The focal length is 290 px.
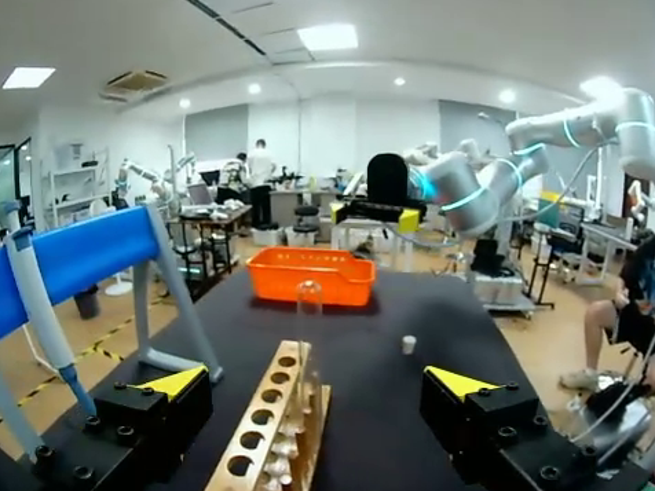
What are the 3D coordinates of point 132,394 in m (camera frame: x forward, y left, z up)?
(0.064, 0.058, -0.044)

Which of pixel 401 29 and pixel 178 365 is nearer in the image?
pixel 178 365

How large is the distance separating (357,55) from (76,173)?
14.581 feet

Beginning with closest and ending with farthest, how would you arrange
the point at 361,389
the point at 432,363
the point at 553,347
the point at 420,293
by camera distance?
the point at 361,389 < the point at 432,363 < the point at 420,293 < the point at 553,347

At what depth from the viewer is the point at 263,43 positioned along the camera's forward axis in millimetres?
2739

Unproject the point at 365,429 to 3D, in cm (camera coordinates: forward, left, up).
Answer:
(31.0, -5.0, -22.8)

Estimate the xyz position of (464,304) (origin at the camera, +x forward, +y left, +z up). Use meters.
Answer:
(0.652, -0.337, -0.140)

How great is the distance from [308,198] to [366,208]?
3991mm

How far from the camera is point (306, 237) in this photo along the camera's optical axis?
3819 millimetres

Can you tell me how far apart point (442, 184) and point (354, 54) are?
3.56 meters

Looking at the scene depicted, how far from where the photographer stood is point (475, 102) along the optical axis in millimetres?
4452

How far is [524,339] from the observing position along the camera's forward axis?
1.73 m

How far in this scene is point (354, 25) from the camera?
237.8cm

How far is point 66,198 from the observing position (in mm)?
3032

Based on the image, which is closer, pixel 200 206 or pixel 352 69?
pixel 200 206

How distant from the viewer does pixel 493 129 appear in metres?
4.66

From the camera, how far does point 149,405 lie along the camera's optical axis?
0.06 metres

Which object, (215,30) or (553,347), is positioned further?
(215,30)

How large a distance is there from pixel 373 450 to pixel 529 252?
15.656 ft

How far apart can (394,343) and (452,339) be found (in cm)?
11.9

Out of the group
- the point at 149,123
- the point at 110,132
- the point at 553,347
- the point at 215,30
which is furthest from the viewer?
the point at 149,123

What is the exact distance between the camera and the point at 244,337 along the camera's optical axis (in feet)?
1.68

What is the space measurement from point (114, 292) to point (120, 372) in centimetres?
269.6
